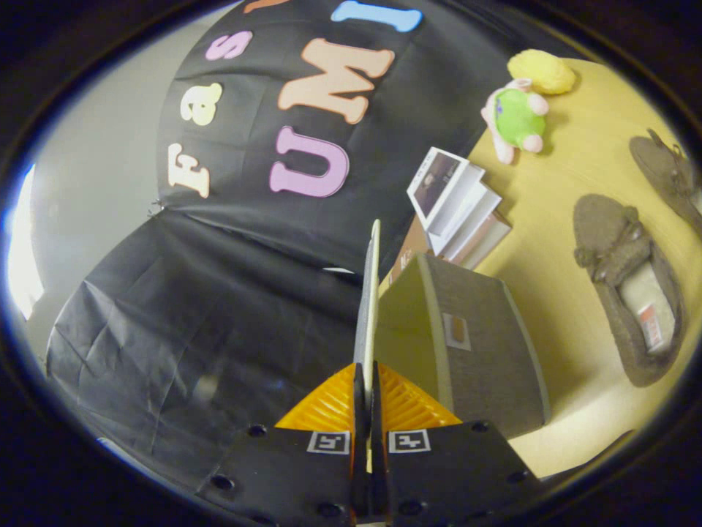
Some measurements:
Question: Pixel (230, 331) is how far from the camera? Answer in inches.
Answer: about 28.1 inches

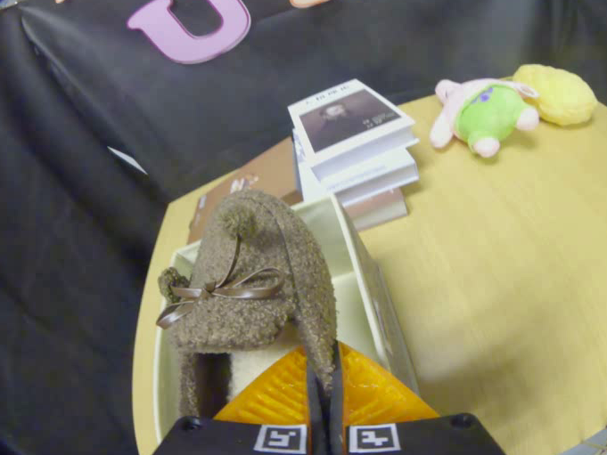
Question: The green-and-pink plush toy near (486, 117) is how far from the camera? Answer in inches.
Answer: about 13.9 inches

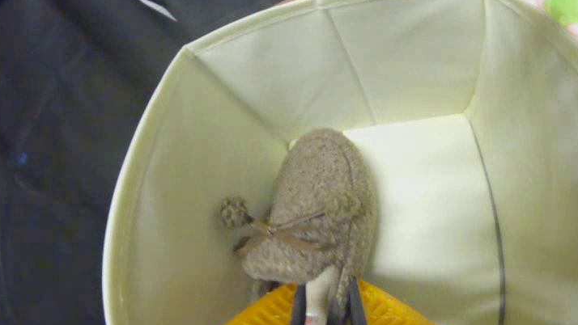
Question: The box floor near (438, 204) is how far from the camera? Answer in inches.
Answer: about 6.9 inches

